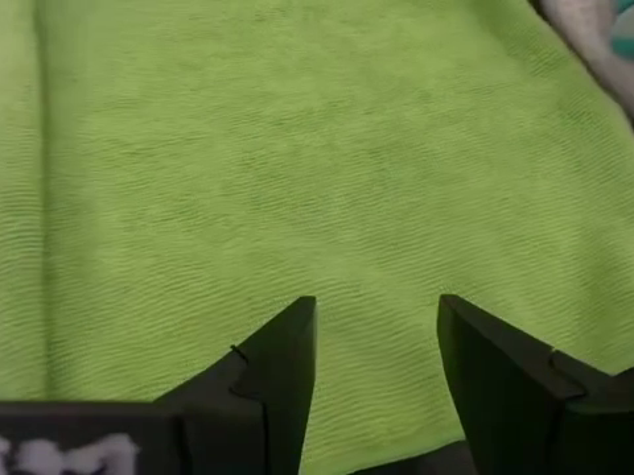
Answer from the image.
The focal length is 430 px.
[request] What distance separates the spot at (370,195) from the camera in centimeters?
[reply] 18.1 cm
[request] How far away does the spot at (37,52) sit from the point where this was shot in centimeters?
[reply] 21.6 cm
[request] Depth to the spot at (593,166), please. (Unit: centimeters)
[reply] 18.6 cm
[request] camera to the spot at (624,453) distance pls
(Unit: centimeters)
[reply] 4.5 cm
